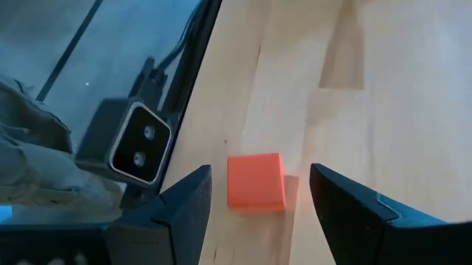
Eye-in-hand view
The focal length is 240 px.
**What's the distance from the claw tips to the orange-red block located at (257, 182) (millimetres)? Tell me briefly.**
From the fingertips, the distance to the orange-red block located at (257, 182) comes to 22 millimetres.

